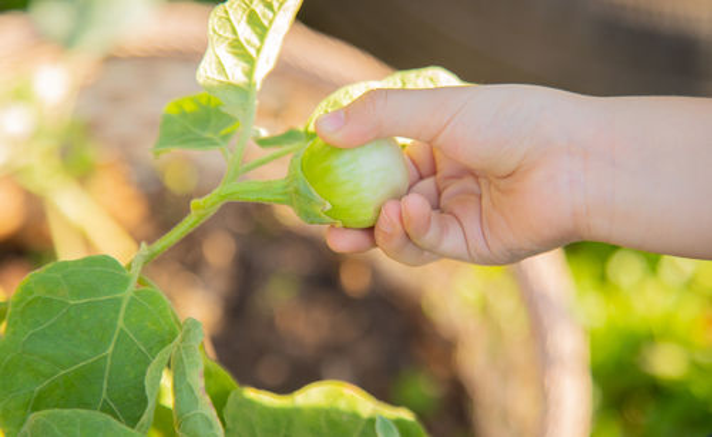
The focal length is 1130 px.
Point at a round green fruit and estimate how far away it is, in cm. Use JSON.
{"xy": [356, 178], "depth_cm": 41.6}
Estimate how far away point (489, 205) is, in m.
0.503
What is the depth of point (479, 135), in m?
0.455
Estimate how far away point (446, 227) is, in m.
0.505
